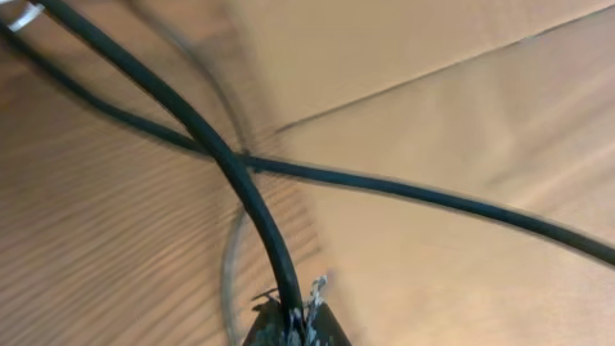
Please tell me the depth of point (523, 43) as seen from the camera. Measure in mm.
233 millimeters
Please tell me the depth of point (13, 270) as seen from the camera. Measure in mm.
169 millimeters
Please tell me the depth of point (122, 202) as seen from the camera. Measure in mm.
217 millimeters
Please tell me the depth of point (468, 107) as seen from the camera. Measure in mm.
257 millimeters
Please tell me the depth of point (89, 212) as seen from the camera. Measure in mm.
201 millimeters
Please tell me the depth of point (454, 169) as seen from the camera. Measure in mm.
273 millimeters
